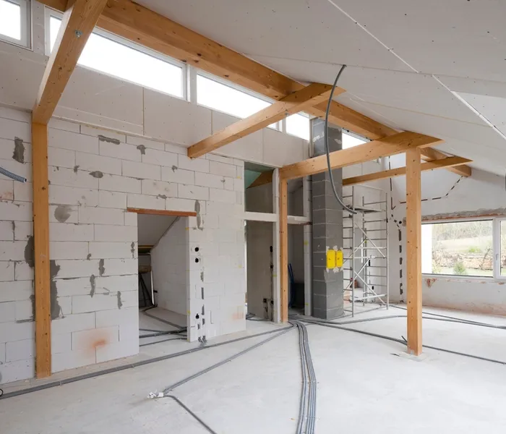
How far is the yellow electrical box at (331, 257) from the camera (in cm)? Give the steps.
Edge pixels: (331, 248), (331, 269)
Real size ≈ 37.2 cm
Size in pixels = 269 − 248 = 21 px
Focal length ≈ 330 px
Depth = focal length × real size / size in pixels = 330 × 37.2 / 21 = 584.6 cm
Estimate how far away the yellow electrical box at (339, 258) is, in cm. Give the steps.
Edge pixels: (339, 249), (339, 268)
Real size ≈ 35.4 cm
Size in pixels = 268 − 249 = 19 px
Depth = focal length × real size / size in pixels = 330 × 35.4 / 19 = 614.8 cm
